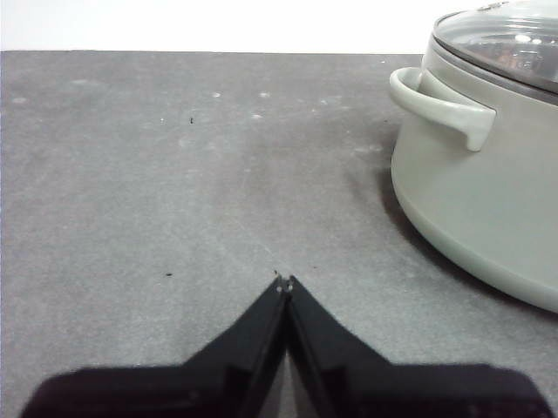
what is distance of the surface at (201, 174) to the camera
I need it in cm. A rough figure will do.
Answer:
37
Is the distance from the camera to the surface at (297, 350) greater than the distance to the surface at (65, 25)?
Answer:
No
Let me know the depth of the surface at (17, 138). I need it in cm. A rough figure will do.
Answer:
41
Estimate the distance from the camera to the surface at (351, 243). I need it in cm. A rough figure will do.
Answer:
31
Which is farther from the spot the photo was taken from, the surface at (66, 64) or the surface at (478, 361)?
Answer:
surface at (66, 64)
